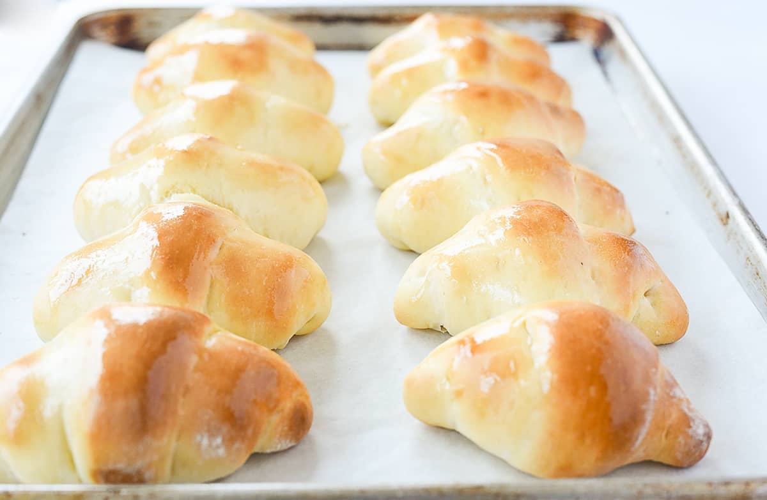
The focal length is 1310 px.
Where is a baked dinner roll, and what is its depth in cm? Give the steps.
Pixel: (558, 392)
Endpoints: (415, 369), (708, 424)
Span in pixels = √((708 - 415)² + (424 - 369)²) = 298 px
Physical span ≈ 9.5 cm
Distance from the camera = focal length · physical span / span in pixels = 1310 · 9.5 / 298 = 41.8 cm
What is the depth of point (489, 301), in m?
0.462
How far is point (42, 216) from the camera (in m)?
0.550
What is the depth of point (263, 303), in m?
0.462
